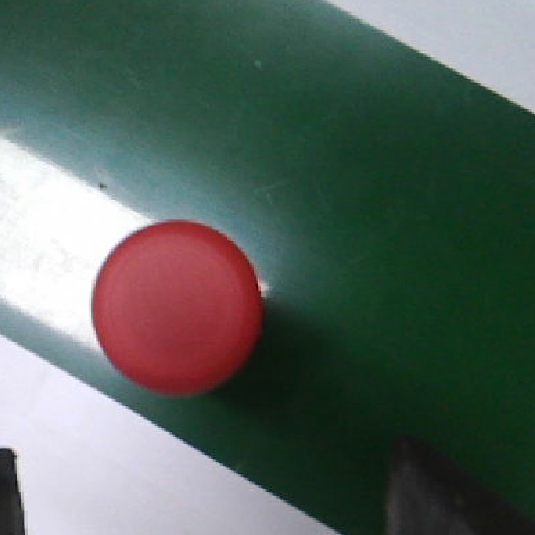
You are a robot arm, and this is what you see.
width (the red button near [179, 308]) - 3.5 cm
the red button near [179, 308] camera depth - 13.9 cm
